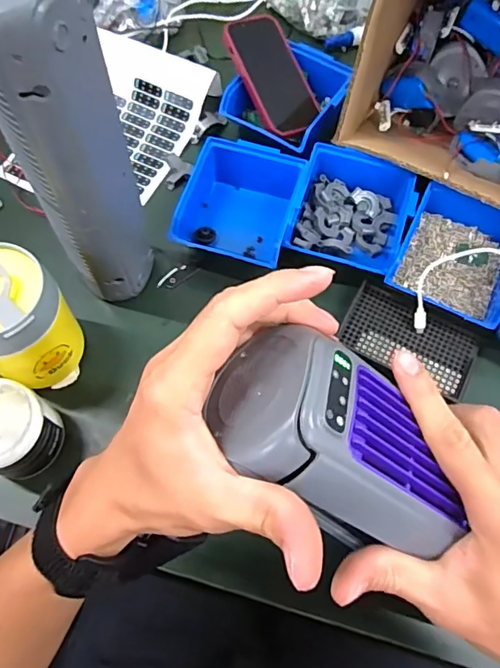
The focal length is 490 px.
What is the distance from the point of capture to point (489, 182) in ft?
1.772

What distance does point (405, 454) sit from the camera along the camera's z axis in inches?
9.79

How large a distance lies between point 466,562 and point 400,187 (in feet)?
1.381

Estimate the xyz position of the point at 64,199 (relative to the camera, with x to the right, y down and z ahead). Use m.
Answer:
(-0.144, -0.105, 0.383)

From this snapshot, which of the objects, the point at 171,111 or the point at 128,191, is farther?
the point at 171,111

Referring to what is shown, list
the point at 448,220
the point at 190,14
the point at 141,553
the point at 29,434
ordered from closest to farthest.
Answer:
the point at 141,553 → the point at 29,434 → the point at 448,220 → the point at 190,14

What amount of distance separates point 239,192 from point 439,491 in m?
0.441

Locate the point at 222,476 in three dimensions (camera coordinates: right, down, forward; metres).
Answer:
(-0.012, 0.063, 0.219)

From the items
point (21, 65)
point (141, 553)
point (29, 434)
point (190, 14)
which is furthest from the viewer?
point (190, 14)

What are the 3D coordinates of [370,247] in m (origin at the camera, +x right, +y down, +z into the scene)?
(0.136, -0.097, 0.560)

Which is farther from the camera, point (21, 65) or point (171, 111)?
point (171, 111)

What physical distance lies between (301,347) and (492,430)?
0.393ft

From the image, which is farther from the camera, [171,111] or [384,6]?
[171,111]

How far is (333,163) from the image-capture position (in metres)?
0.563

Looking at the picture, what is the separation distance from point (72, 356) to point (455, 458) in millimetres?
360

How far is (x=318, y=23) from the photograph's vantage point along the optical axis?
70.3 centimetres

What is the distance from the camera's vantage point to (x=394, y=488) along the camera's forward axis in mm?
236

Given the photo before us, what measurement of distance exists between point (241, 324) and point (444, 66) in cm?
51.8

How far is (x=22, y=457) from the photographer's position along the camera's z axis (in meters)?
0.403

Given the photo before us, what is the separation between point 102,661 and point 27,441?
24.8cm

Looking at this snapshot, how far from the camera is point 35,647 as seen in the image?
30.3 centimetres

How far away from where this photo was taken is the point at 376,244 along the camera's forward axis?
1.840ft

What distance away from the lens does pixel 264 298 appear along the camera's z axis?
0.216 m
